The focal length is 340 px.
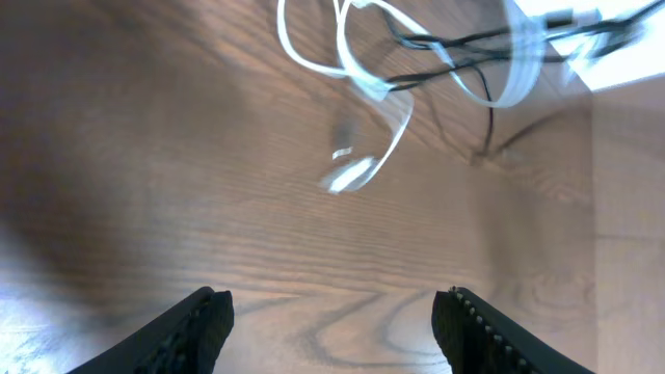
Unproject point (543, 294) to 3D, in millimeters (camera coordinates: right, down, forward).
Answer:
(408, 209, 654)

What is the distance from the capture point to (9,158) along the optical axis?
0.186m

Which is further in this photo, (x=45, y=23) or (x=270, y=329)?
(x=270, y=329)

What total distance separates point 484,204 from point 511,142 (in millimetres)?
154

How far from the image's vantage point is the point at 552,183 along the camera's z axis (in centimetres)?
71.8

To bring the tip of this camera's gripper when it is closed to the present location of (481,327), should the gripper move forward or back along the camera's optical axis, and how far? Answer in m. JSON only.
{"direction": "back", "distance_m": 0.021}

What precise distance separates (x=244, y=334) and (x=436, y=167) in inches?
12.16

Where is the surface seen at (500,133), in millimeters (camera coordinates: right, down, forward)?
(281, -92, 572)

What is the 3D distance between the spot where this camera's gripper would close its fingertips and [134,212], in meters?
0.185

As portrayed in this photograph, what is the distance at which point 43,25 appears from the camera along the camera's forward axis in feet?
0.651

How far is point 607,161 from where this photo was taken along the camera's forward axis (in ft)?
2.960

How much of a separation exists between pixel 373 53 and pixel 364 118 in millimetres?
80

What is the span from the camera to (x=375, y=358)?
35.6 centimetres

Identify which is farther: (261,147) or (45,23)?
(261,147)

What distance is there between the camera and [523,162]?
0.625 metres

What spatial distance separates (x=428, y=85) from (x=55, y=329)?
43.8cm

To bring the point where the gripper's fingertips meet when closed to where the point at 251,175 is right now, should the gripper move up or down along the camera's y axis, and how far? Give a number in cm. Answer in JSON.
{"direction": "up", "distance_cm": 4.4}

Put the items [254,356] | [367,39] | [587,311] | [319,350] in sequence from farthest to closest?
[587,311] → [367,39] → [319,350] → [254,356]

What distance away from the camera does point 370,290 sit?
1.171ft

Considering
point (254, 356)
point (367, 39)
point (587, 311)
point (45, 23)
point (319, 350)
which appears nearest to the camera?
point (45, 23)

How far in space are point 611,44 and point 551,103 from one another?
19.3 cm

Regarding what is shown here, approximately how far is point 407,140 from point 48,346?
14.41 inches

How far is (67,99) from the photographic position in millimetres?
203

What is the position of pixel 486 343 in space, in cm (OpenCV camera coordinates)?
(3.3, 3.4, 7.3)

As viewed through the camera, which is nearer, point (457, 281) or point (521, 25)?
point (457, 281)

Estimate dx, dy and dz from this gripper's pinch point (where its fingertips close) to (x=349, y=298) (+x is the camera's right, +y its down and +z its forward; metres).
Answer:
(0.015, 0.077, 0.242)

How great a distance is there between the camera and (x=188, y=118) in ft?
0.814
